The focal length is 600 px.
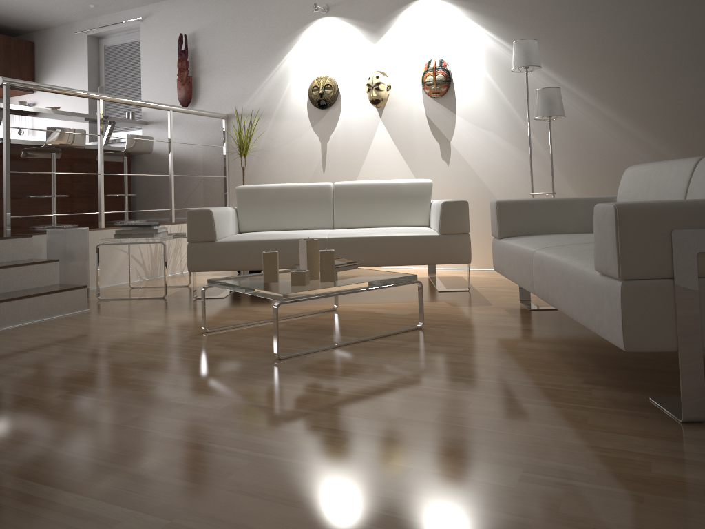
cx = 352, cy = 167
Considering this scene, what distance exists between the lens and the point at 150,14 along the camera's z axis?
21.6 ft

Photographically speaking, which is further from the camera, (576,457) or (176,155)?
(176,155)

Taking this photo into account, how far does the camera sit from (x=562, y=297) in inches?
81.9

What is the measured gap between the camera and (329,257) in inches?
105

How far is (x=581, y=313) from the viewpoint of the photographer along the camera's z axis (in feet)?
6.20

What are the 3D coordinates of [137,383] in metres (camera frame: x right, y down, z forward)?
(-0.75, 0.75, 2.10)

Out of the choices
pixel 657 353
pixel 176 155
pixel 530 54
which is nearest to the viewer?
pixel 657 353

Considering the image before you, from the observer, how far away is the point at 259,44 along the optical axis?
5896mm

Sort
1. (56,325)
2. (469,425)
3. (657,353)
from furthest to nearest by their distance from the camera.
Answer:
(56,325) → (657,353) → (469,425)

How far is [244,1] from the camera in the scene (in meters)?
6.00

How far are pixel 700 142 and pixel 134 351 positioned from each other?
3.82 m

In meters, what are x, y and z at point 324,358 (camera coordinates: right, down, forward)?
(-0.11, 0.74, 2.33)

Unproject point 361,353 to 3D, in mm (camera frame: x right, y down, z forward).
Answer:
(34, 735, 2387)

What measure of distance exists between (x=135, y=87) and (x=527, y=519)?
655cm

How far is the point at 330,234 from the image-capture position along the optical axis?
12.6ft

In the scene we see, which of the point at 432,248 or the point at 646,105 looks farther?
the point at 646,105

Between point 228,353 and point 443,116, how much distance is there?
3.09 meters

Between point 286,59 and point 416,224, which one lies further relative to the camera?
point 286,59

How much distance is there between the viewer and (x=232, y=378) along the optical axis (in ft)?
6.93

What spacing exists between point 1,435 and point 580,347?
1.99 m

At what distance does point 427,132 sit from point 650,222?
3517 millimetres

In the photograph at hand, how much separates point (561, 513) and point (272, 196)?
135 inches

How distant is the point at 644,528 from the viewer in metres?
1.09
